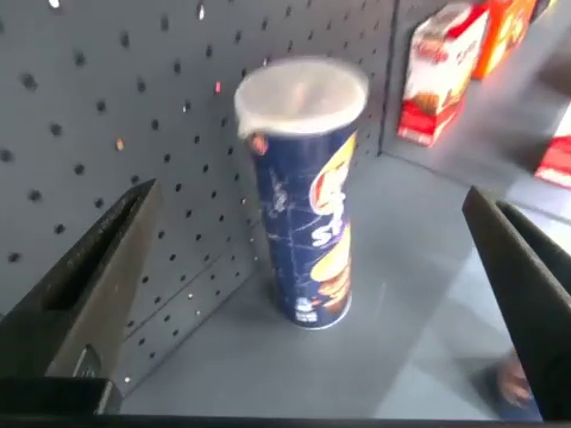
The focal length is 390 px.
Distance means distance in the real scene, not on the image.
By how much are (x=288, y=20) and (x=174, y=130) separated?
0.129 meters

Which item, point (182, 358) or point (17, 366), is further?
point (182, 358)

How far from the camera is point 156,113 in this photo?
23.8 centimetres

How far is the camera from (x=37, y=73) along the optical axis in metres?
0.180

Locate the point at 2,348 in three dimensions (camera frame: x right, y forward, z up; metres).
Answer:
(-0.050, 0.067, -0.024)

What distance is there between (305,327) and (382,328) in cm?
6.4

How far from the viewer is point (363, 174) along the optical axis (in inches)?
18.27

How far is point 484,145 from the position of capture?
0.483 m

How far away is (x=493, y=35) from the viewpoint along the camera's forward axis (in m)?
0.535

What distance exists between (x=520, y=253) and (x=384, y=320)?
249 mm

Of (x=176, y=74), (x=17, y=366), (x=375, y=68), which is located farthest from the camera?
(x=375, y=68)

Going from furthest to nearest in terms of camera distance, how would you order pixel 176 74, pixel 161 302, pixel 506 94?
1. pixel 506 94
2. pixel 161 302
3. pixel 176 74

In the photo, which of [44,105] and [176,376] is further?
[176,376]

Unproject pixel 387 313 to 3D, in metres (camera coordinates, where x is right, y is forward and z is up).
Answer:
(0.087, 0.333, -0.085)

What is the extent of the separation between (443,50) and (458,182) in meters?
0.144

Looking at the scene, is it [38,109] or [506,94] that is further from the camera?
[506,94]

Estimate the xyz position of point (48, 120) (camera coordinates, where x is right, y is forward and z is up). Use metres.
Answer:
(-0.117, 0.191, 0.046)

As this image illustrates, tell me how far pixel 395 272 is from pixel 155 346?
0.219 metres

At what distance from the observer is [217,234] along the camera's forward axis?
320 millimetres

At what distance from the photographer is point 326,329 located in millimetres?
325

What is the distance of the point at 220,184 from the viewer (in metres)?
0.306

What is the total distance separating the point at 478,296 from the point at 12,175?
35.4 centimetres

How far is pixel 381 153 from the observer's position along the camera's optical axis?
48.9cm
